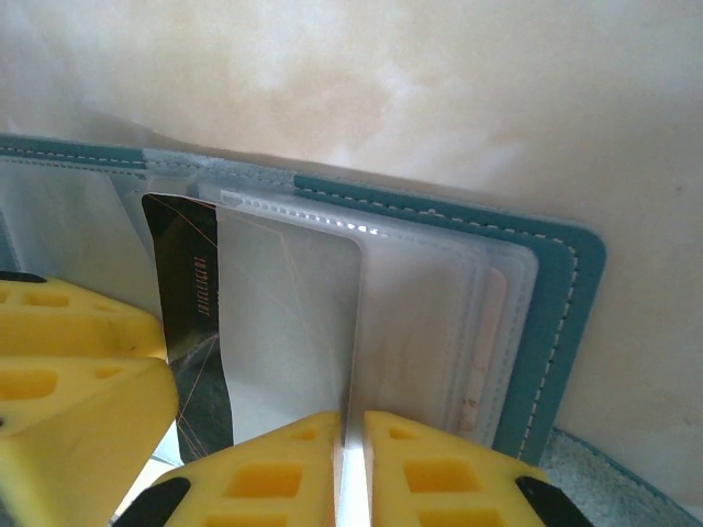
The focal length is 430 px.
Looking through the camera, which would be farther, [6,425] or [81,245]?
[81,245]

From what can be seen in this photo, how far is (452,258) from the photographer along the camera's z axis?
7.5 centimetres

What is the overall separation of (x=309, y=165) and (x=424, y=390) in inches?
2.01

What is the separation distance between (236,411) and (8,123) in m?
0.116

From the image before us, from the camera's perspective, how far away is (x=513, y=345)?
76mm

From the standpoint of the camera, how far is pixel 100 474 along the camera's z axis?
0.268ft

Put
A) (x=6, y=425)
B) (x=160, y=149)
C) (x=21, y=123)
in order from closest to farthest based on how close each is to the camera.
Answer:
(x=6, y=425) < (x=160, y=149) < (x=21, y=123)

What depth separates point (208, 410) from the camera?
11.3 centimetres

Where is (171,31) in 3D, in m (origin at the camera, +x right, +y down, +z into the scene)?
(-0.039, -0.052, 0.093)

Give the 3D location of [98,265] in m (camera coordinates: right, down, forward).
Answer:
(-0.071, -0.001, 0.121)

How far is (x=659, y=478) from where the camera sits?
78mm

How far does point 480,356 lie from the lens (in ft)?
0.257

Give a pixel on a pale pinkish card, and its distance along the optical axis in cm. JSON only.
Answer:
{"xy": [482, 354], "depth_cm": 7.8}

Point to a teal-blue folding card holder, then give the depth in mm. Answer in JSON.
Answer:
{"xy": [555, 296], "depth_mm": 71}

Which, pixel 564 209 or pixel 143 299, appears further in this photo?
pixel 143 299

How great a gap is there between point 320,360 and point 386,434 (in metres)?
0.022

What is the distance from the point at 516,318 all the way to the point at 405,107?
1.64 inches

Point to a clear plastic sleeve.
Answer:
(291, 329)

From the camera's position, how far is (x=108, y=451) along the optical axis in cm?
8.3

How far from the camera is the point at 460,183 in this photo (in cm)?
7.6
